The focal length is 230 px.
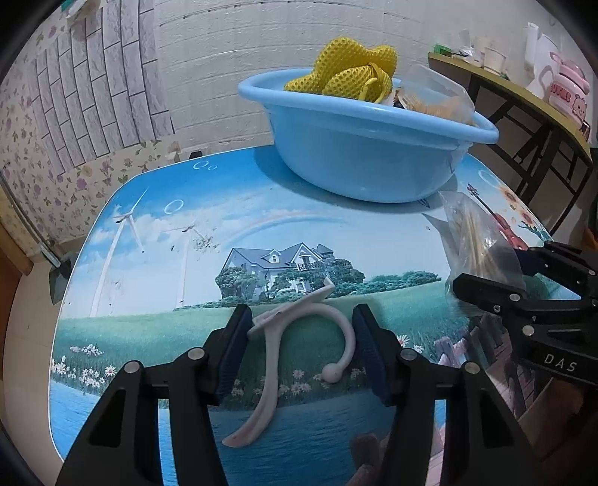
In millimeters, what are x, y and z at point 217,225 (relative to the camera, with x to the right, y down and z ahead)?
(-68, -20, 178)

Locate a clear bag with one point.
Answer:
[434, 94]

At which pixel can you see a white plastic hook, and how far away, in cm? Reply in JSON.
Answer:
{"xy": [273, 359], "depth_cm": 10.7}

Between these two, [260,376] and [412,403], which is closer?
[412,403]

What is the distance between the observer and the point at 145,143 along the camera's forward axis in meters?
0.61

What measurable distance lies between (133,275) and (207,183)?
4.79 inches

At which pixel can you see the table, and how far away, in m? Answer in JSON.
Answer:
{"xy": [262, 209], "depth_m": 0.189}

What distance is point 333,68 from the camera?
114 mm

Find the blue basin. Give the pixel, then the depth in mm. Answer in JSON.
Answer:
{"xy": [359, 161], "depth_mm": 146}

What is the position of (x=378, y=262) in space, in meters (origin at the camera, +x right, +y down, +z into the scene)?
(0.054, 0.009, 0.153)

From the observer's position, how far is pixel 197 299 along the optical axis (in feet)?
0.44

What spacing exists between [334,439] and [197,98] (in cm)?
80.7

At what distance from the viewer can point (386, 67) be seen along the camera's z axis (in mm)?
124

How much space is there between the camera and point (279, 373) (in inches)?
4.17

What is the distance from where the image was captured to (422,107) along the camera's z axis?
138 millimetres

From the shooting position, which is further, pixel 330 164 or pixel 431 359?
pixel 330 164

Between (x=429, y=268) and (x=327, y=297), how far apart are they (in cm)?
8.0

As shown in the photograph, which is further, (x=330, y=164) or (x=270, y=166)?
(x=270, y=166)

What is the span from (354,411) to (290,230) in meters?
0.13

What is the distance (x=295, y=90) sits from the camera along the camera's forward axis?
12.2 cm

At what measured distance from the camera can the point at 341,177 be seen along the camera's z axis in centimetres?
16.6
